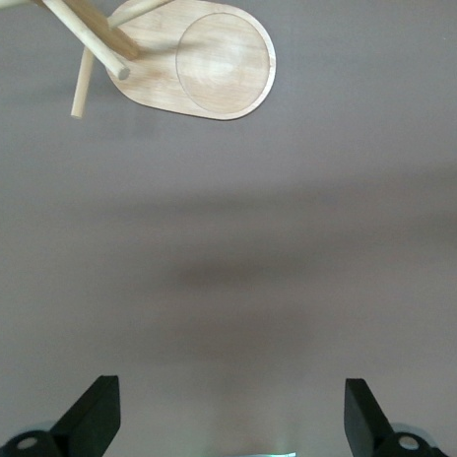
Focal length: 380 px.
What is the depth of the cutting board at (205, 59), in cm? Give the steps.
Real size ≈ 17.1 cm
Endpoints: (140, 46), (274, 73)
Size in pixels = √((274 - 140)² + (73 - 46)²) = 137 px
Depth = focal length × real size / size in pixels = 380 × 17.1 / 137 = 47.4 cm
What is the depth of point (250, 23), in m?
0.469
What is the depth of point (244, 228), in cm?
56.0
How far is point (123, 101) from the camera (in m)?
0.499
